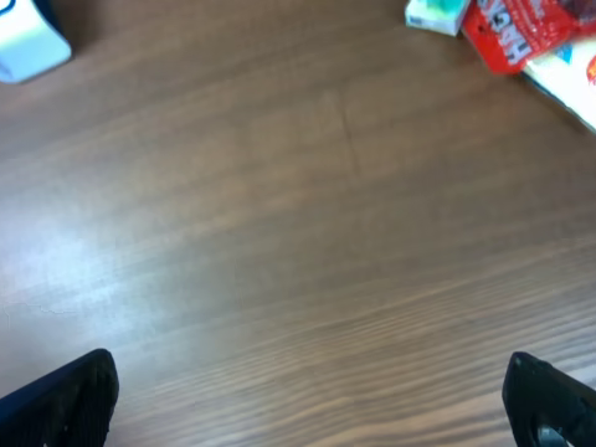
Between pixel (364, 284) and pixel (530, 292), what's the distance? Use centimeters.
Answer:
15.4 centimetres.
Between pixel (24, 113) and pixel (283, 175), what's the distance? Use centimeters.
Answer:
30.5 centimetres.
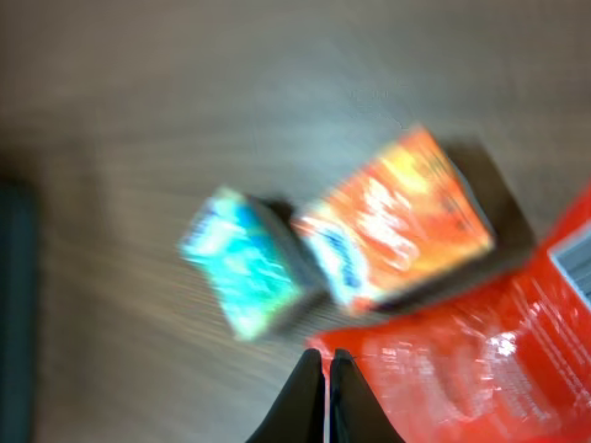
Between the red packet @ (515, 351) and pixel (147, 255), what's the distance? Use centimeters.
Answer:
26.8 centimetres.
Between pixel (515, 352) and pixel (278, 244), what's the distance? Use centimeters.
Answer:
11.6 centimetres.
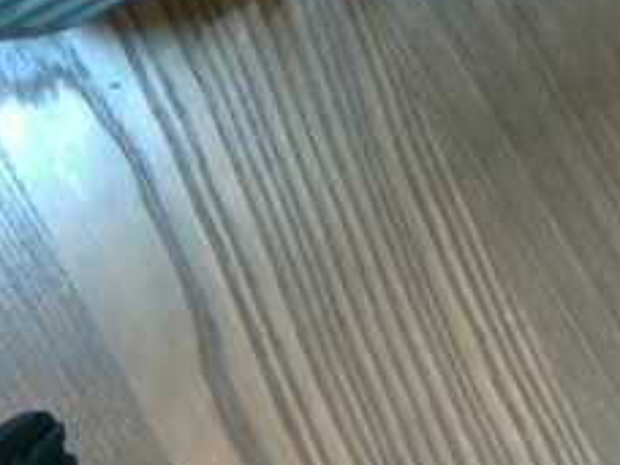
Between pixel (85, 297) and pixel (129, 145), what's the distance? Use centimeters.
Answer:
6.2 centimetres.
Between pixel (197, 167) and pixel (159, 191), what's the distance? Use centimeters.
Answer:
1.8 centimetres.
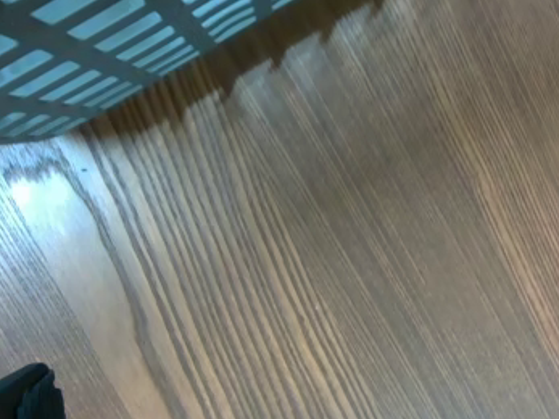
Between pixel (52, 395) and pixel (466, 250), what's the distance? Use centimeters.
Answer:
28.9 centimetres.
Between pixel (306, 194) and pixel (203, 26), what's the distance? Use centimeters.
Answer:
13.1 centimetres.
